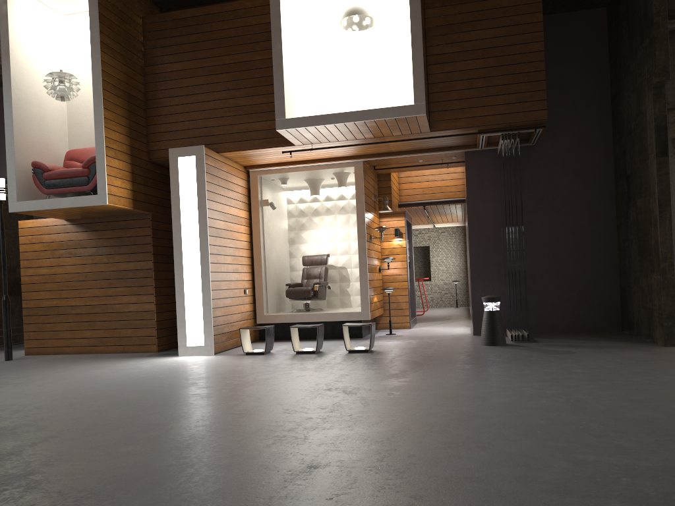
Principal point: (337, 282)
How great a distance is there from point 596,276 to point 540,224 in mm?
1186

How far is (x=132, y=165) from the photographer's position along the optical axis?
8.82 metres

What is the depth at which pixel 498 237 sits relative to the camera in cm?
950

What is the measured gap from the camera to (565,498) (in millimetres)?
2546

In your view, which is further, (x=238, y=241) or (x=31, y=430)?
(x=238, y=241)

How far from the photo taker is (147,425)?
4.31 meters

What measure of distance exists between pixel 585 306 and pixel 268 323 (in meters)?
5.30

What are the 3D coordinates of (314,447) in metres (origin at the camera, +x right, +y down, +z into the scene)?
(-0.14, 1.00, 3.53)

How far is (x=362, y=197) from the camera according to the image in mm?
9825

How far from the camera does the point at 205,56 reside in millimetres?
9050

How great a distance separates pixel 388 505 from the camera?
8.40 feet

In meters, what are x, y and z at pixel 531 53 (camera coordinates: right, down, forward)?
(2.67, -3.14, 8.02)

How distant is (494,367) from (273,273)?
18.3ft

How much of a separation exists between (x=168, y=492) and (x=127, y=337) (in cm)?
705

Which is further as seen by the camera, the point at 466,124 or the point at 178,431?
the point at 466,124

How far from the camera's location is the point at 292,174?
1034 centimetres

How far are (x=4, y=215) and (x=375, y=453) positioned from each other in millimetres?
11407

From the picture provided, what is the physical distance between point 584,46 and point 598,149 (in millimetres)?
1639

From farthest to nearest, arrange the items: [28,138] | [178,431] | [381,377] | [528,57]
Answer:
1. [28,138]
2. [528,57]
3. [381,377]
4. [178,431]

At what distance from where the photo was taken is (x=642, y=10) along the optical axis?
7.39 meters

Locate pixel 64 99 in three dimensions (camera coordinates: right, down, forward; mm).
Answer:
(-4039, -2707, 8631)

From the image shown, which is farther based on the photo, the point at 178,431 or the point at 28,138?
the point at 28,138

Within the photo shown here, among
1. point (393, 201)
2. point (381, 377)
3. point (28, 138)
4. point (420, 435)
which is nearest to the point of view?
point (420, 435)
